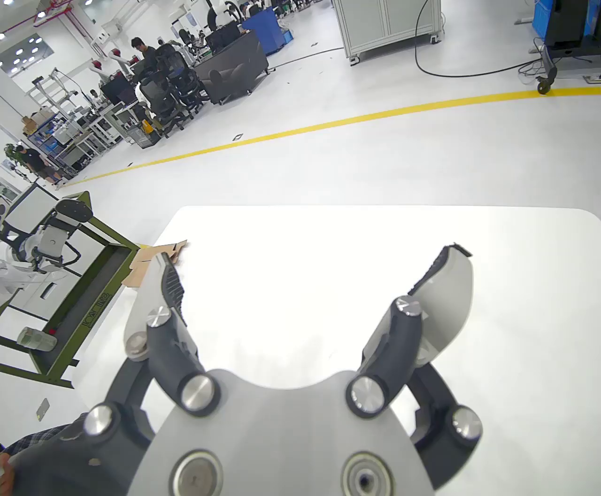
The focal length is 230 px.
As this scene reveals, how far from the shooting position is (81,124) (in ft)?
11.881

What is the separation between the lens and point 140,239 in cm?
206.3

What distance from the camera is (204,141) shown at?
3.008 m

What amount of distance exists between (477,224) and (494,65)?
2219mm

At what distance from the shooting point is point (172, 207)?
2.209 m

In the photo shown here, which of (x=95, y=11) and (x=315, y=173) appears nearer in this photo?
(x=315, y=173)

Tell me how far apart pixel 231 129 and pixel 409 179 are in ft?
7.892

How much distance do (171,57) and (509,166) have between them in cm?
397.3

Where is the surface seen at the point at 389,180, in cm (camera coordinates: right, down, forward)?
(58.4, -35.5, 132.0)

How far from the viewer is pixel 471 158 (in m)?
1.168

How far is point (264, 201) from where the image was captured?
5.545 feet

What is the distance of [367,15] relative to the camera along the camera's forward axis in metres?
2.133

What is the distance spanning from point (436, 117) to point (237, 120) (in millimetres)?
2434

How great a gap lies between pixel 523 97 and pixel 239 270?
2.025 metres

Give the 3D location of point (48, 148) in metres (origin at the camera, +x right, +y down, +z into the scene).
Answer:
(-4.087, -1.559, 3.510)

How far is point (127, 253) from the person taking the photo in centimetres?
110.4

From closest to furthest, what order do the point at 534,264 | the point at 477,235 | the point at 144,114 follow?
the point at 534,264, the point at 477,235, the point at 144,114

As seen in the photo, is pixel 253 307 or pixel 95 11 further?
pixel 95 11

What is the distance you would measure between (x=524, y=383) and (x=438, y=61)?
105.81 inches

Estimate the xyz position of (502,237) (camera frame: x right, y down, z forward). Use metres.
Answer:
(0.331, -0.004, 0.330)

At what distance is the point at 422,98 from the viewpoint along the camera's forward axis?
1661 millimetres

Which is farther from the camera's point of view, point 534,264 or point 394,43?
point 394,43

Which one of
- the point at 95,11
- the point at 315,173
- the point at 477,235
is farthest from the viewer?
the point at 95,11
